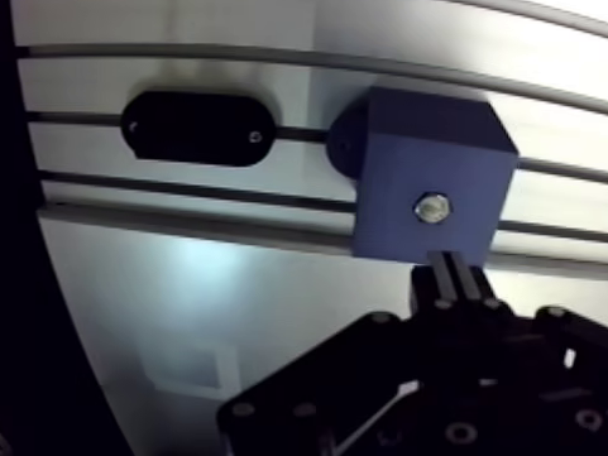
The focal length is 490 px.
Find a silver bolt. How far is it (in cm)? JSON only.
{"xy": [434, 204], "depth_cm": 24.3}
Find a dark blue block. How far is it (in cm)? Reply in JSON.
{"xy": [440, 152], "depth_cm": 22.8}
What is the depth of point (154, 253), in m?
0.342
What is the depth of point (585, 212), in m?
0.325
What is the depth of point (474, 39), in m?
0.260
